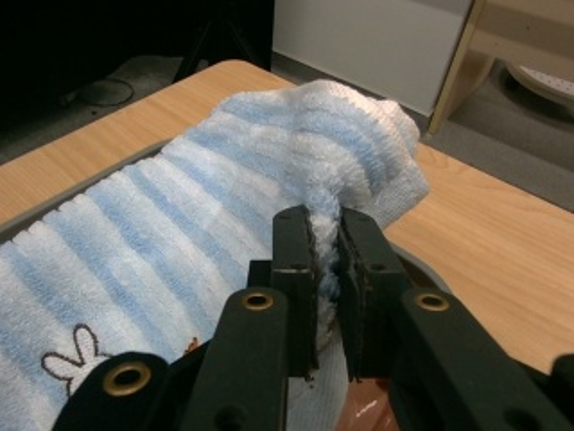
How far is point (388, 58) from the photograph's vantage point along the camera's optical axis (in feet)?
4.30

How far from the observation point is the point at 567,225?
1.062 ft

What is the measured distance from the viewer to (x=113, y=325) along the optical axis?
12.2 centimetres

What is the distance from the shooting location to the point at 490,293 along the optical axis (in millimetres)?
275

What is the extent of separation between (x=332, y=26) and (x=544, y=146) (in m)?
0.87

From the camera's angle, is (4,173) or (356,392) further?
(4,173)

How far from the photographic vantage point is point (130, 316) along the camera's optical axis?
0.12 m

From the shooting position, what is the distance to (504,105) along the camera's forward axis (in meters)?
1.57

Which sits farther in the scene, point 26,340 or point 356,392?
point 356,392

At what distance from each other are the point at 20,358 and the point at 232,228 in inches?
2.98

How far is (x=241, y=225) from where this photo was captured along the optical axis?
0.15m

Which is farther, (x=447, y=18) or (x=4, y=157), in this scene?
(x=4, y=157)

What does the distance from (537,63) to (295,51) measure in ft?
2.69

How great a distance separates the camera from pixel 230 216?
15.3 cm

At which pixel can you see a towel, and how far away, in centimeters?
[327,205], 11.4 centimeters

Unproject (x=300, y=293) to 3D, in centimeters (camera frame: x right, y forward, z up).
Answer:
(0.3, 7.9, -1.6)

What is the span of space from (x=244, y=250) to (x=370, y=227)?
54 millimetres

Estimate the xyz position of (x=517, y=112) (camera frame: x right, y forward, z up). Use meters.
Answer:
(0.911, 1.532, 0.408)
